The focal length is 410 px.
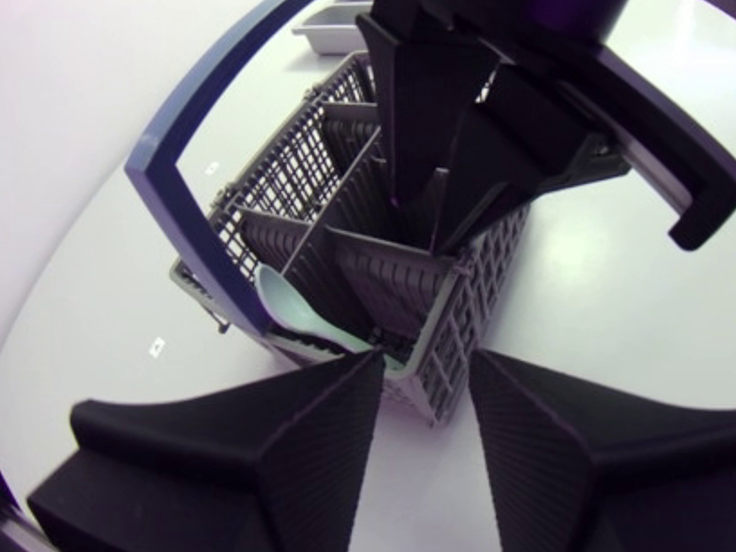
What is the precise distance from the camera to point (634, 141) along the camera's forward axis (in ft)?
0.245

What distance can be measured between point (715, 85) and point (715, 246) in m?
0.267

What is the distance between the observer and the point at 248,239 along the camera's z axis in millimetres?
250

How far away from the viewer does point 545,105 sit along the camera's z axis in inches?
3.26

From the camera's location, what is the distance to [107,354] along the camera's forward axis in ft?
1.188

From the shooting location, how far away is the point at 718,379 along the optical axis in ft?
0.621

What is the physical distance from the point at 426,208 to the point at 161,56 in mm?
649

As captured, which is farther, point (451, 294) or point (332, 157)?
point (332, 157)

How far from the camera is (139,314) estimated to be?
0.374 meters

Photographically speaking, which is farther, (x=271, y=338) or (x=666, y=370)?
(x=666, y=370)

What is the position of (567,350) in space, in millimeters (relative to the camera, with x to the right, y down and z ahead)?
(127, 50, 239)

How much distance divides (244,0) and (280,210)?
27.54 inches

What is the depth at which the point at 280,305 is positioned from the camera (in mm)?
168

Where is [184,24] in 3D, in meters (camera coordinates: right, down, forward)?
(-0.360, -0.454, 0.603)

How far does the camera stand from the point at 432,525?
209mm

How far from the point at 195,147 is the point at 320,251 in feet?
1.370

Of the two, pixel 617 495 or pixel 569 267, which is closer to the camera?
pixel 617 495
